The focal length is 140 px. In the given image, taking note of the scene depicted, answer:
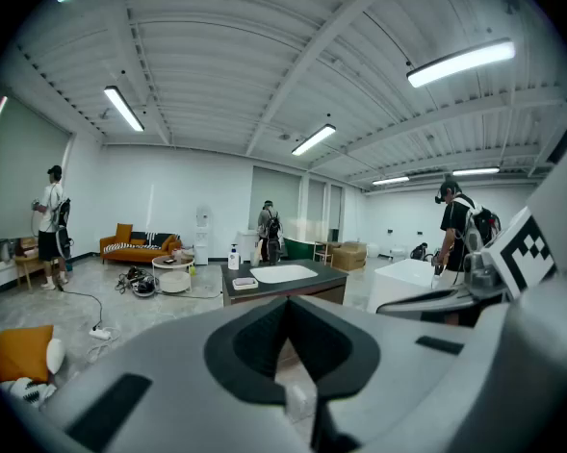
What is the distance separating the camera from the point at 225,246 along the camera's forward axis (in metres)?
3.192

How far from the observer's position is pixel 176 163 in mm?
2642

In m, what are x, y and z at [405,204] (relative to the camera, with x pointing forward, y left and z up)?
(3.980, -4.098, 0.734)

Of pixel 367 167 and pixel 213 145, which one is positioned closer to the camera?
pixel 213 145

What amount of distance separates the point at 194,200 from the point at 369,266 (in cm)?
459.2

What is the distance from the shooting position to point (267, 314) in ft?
0.259

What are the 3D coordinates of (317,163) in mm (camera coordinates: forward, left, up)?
(3652, -905, 1712)

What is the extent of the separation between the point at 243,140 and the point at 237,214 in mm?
1694

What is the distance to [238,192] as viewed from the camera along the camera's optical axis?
3311 mm

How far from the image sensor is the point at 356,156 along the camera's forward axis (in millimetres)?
3086

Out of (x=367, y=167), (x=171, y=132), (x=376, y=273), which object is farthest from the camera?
(x=367, y=167)

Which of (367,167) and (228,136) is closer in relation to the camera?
(228,136)

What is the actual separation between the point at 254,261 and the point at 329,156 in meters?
3.288

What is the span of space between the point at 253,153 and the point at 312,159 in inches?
61.75

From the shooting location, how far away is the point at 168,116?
1.771 metres

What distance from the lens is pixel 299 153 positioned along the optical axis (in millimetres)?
2702

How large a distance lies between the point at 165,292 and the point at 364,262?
4.121m

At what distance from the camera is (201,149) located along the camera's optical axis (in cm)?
286.1

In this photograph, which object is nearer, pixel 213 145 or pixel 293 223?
pixel 213 145

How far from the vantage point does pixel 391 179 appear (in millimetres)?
3494

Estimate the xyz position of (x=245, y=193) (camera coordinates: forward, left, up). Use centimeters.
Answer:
(339.4, 90.8, 79.2)

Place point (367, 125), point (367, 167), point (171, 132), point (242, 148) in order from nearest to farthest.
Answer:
point (367, 125), point (171, 132), point (242, 148), point (367, 167)

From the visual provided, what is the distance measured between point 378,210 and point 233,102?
5.479 meters
